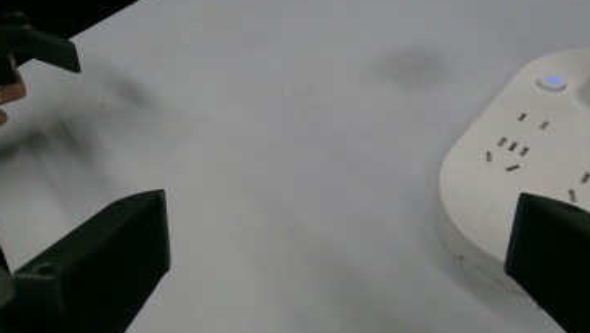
**Can you tell how far the spot at pixel (381, 160) is from the camera?**
Approximately 25.3 cm.

**What depth would a depth sensor at the camera report for the small blue-lit button located at (553, 82)?**
It's roughly 22.2 cm from the lens.

**camera-to-spot at pixel (72, 167) minus camera-to-spot at pixel (265, 183)?**
It's 6.3 cm deeper.

**Which of the spot at pixel (456, 258) and the spot at pixel (569, 33) is at the front, depth-wise?**
It looks like the spot at pixel (456, 258) is nearer.

